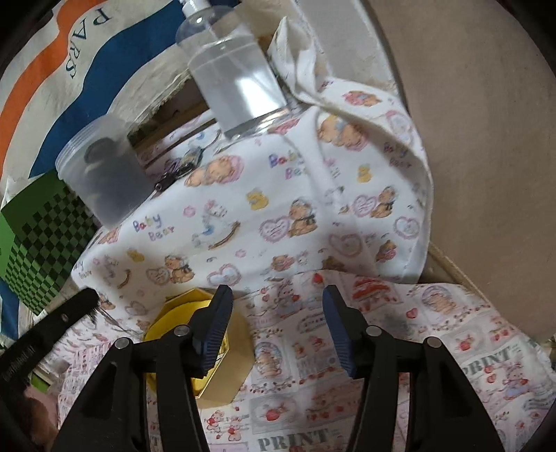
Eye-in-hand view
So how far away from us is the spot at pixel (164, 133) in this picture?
Approx. 23.8cm.
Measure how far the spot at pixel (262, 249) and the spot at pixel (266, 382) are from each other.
Approx. 12.2cm.
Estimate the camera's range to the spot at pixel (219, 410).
Approx. 13.6cm.
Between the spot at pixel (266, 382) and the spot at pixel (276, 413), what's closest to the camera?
The spot at pixel (276, 413).
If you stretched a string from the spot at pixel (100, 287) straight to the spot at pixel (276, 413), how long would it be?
Approx. 23.1cm.
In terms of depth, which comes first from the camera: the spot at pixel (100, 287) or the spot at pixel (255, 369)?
The spot at pixel (255, 369).
